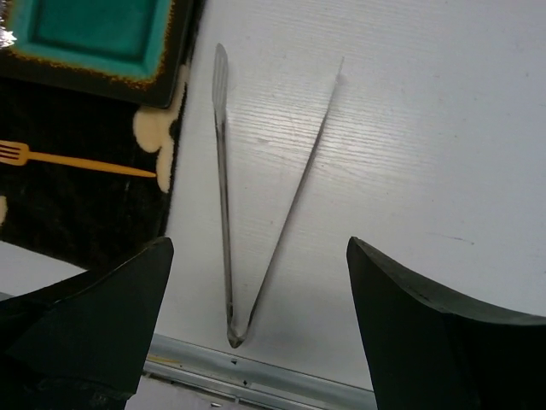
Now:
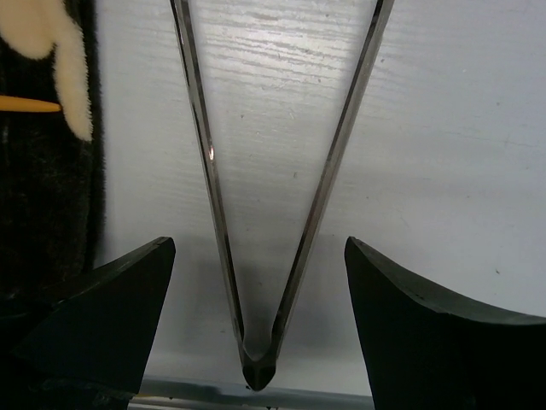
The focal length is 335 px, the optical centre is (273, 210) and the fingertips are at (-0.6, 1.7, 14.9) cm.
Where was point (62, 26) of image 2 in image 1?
[166, 139]
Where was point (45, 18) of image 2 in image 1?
[159, 135]
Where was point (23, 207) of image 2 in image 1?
[128, 222]
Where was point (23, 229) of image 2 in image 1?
[125, 234]
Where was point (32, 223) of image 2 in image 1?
[130, 231]
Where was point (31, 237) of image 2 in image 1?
[128, 238]
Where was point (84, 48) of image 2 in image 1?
[173, 149]
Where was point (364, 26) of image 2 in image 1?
[312, 148]
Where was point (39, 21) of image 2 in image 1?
[156, 136]
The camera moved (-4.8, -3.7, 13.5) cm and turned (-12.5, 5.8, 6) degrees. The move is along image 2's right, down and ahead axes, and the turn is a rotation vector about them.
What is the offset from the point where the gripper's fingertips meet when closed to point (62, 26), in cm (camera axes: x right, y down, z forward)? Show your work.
Same point in image 1: (166, 139)
Lens distortion: small
Corrected for the turn = (166, 139) rotated by (12.5, -5.8, -6) degrees = (106, 68)
Disparity in x = 106 - 62 = 44 px
Pixels from centre = 106 - 273 = -167 px
Depth = (focal length * move right - pixels from centre * move ahead) / disparity = (335 * (-4.8) - (-167) * 13.5) / 44 = (-1608 - (-2254.5)) / 44 = 646.5 / 44 = 14.7 cm
Right of the camera ~ -9.3 cm
Down from the camera ~ -8.2 cm
From the fingertips = (right, down, depth) - fingertips = (-9.3, -8.2, 14.7) - (-0.6, 1.7, 14.9) = (-8.7, -9.9, -0.2) cm
Would the fingertips close on that exact spot? no
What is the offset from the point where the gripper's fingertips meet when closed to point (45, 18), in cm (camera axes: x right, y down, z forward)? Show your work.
Same point in image 1: (159, 135)
Lens distortion: small
Corrected for the turn = (159, 135) rotated by (12.5, -5.8, -6) degrees = (97, 64)
Disparity in x = 97 - 45 = 52 px
Pixels from centre = 97 - 273 = -176 px
Depth = (focal length * move right - pixels from centre * move ahead) / disparity = (335 * (-4.8) - (-176) * 13.5) / 52 = (-1608 - (-2376)) / 52 = 768 / 52 = 14.8 cm
Right of the camera ~ -10.2 cm
Down from the camera ~ -8.6 cm
From the fingertips = (right, down, depth) - fingertips = (-10.2, -8.6, 14.8) - (-0.6, 1.7, 14.9) = (-9.6, -10.3, -0.1) cm
Would the fingertips close on that exact spot? no
